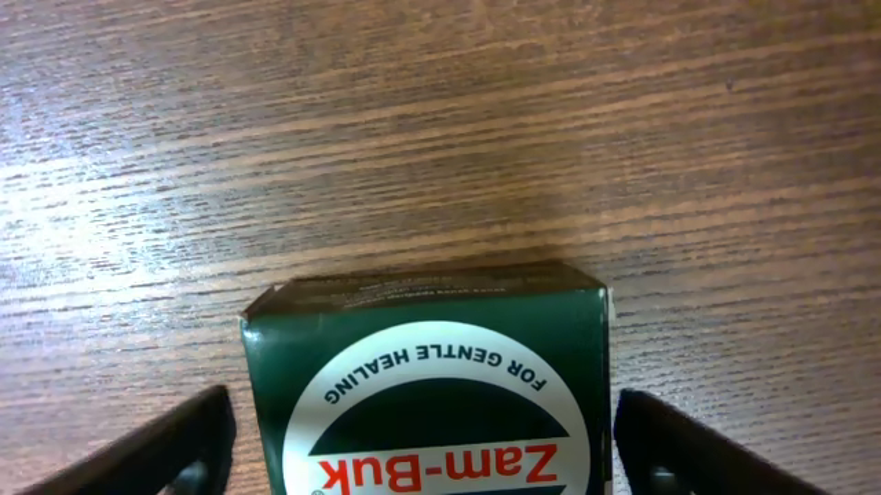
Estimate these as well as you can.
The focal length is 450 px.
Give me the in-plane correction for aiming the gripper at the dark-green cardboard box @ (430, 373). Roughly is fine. Left 0 cm and up 2 cm
